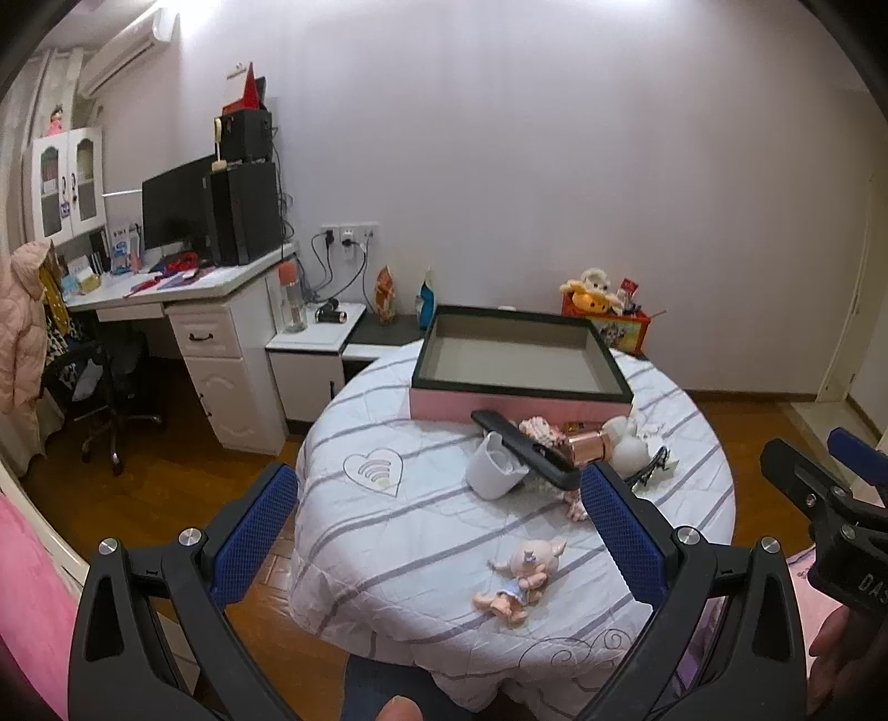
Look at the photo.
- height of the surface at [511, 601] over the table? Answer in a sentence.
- Its height is 0.9 inches.
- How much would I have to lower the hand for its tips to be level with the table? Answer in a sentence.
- I'd estimate 7.4 inches.
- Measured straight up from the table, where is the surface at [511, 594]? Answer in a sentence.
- It's 1.1 inches up.
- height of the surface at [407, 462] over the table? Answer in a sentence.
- Its height is 0.0 inches.
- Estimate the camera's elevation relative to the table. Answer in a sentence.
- It's 11.3 inches up.
